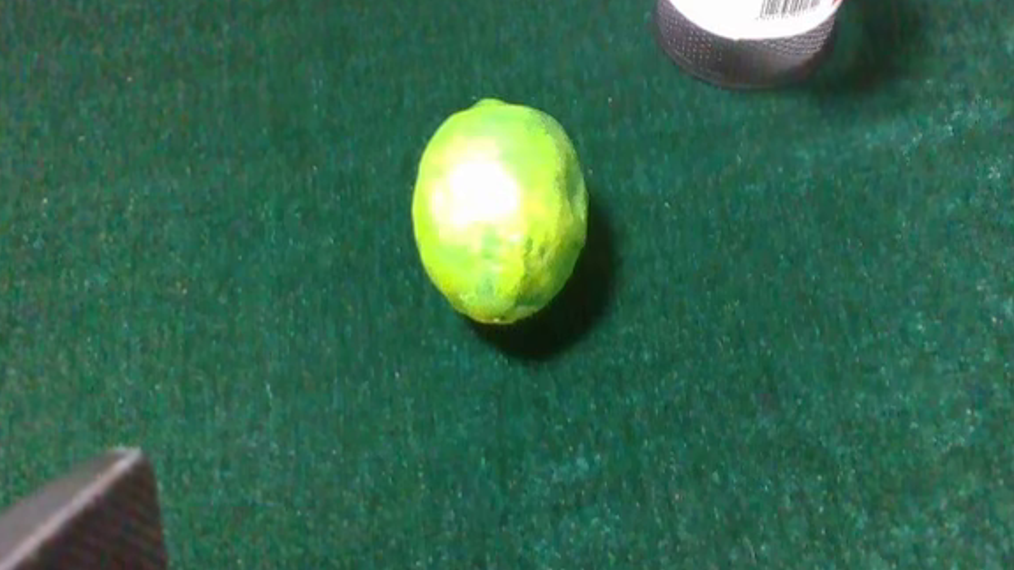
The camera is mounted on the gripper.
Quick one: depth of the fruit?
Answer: 36.0cm
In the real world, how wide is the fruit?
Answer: 6.2cm
